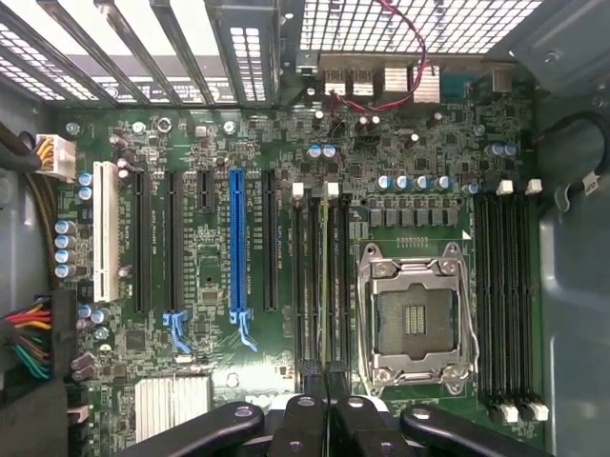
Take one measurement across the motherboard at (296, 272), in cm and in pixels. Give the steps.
Physical size ≈ 31.9 cm
Edge pixels: (62, 279), (534, 265)
Size in pixels = √((534 − 62)² + (279 − 265)²) = 472 px
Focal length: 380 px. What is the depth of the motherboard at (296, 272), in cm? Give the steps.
Depth = focal length × physical size / size in pixels = 380 × 31.9 / 472 = 25.7 cm
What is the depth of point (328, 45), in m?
0.211
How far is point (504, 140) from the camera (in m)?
0.264
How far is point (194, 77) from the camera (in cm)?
20.5
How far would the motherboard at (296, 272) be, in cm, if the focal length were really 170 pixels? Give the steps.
Depth = focal length × physical size / size in pixels = 170 × 31.9 / 472 = 11.5 cm
